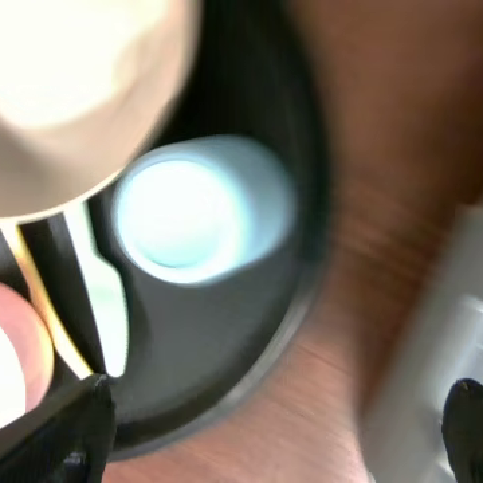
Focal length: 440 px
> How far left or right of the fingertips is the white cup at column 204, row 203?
3.0 cm left.
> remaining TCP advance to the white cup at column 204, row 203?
9.0 cm.
